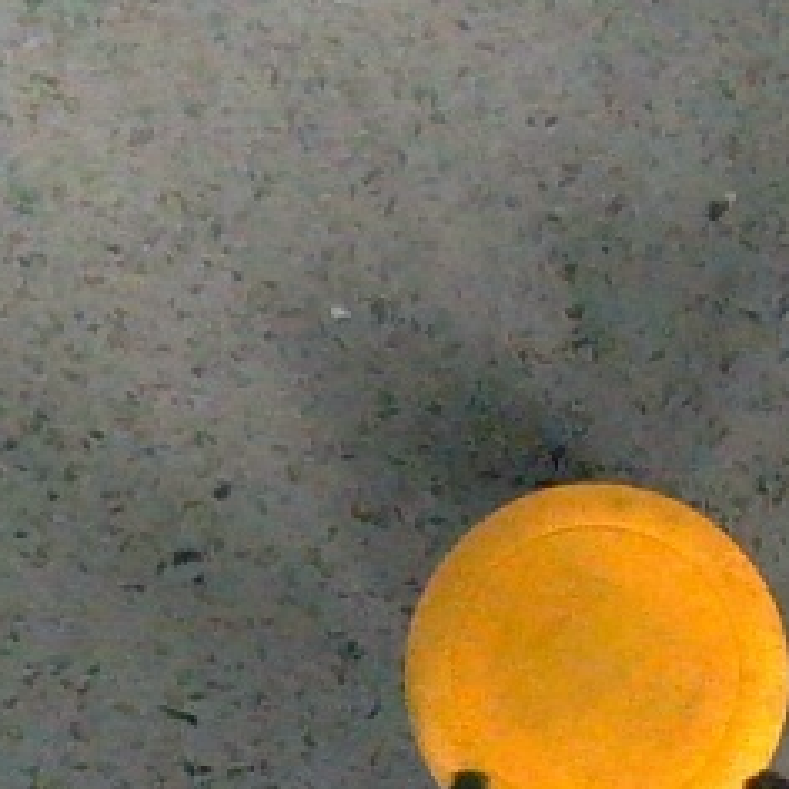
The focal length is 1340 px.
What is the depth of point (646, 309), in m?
0.21
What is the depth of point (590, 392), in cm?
20.4
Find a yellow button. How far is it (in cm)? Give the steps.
Location: (600, 650)
Edges: (406, 677), (787, 677)
Apparent size = 787 − 406 = 381 px
Physical size ≈ 3.6 cm
Distance from the camera = focal length × physical size / apparent size = 1340 × 3.6 / 381 = 12.7 cm
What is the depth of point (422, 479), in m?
0.20
